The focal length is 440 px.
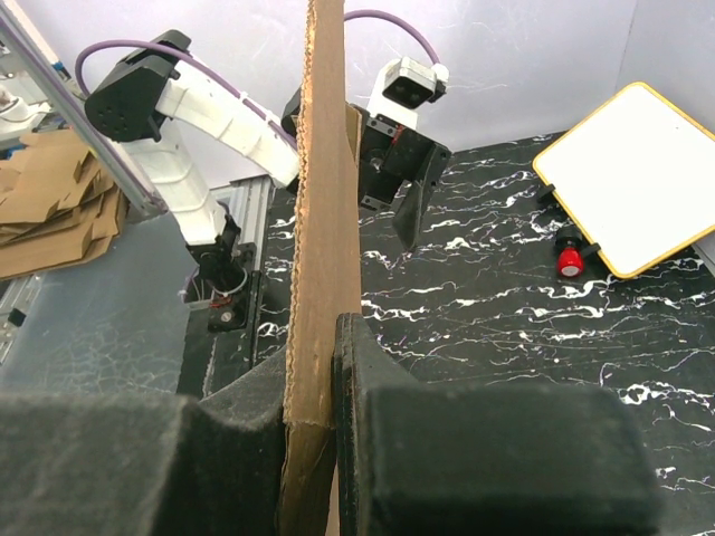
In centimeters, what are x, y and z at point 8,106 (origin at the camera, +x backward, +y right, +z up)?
(-128.3, -103.3, 48.8)

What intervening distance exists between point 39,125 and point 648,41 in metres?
1.548

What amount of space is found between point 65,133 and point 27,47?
465 millimetres

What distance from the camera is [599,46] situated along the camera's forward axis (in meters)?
0.806

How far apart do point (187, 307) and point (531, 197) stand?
66.3cm

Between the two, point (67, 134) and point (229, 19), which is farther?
point (67, 134)

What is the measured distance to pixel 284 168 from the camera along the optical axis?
0.553 m

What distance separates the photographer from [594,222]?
0.689 meters

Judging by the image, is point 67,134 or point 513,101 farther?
point 67,134

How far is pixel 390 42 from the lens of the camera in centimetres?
78.8

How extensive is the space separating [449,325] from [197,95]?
46.0 centimetres

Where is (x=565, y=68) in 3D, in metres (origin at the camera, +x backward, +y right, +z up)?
(-0.836, 0.399, 0.391)

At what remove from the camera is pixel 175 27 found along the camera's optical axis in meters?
0.755

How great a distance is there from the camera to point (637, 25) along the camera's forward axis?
76.7 centimetres

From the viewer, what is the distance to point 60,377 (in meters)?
0.761

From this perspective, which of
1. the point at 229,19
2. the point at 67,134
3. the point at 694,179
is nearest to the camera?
the point at 694,179

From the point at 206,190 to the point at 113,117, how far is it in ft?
0.553

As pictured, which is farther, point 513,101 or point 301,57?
point 513,101

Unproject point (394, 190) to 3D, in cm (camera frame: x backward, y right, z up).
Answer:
(-50.4, 4.2, 9.4)

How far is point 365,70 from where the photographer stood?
2.705 feet

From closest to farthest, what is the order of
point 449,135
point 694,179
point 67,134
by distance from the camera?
point 694,179
point 449,135
point 67,134

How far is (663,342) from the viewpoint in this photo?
1.929 feet

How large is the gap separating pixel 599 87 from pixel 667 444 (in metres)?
0.683
